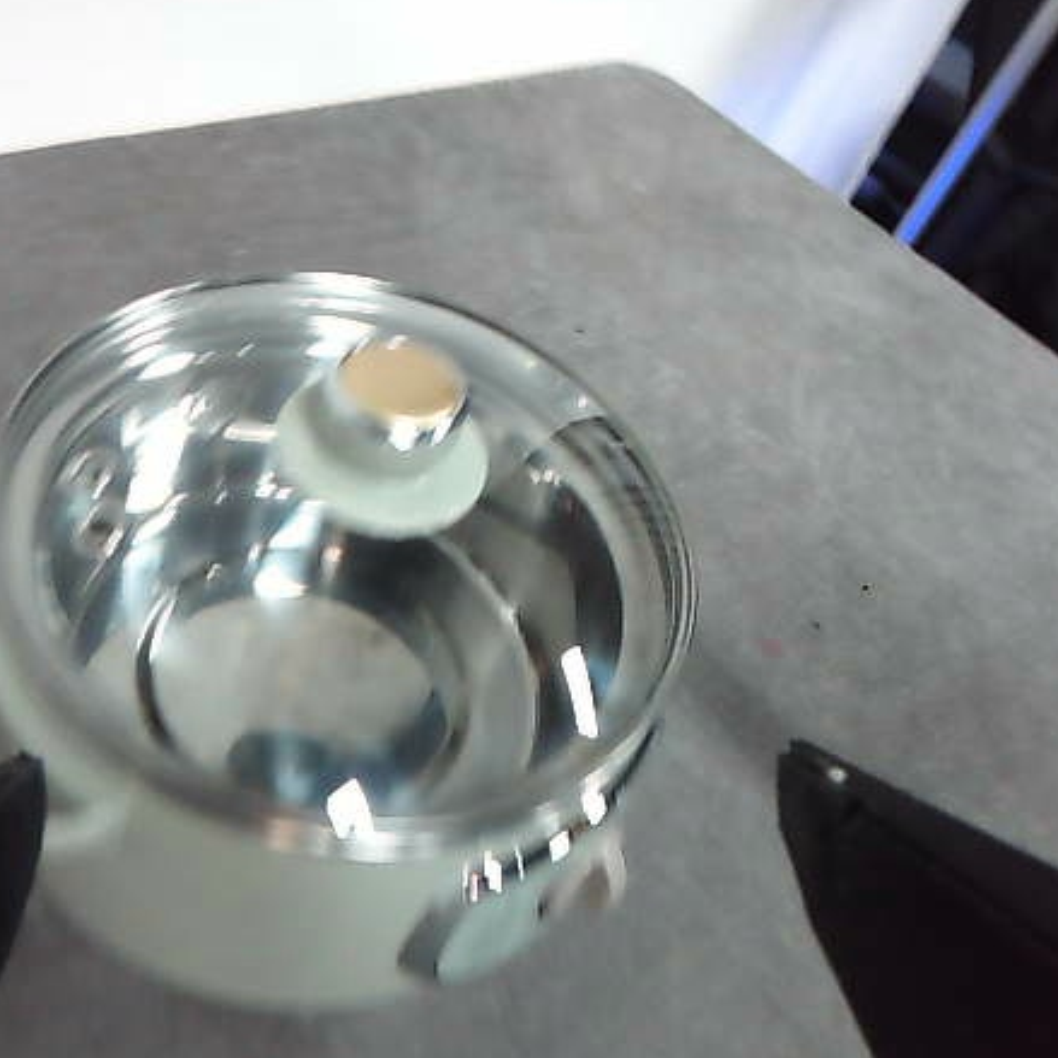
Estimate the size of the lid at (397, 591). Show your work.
True size ≈ 23.8 cm
Opposite edges: (15, 405), (654, 717)
Size in pixels = sqrt((654 - 15)^2 + (717 - 405)^2) = 711 px
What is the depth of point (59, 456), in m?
0.363
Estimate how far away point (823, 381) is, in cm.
76.5
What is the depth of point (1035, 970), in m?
0.088
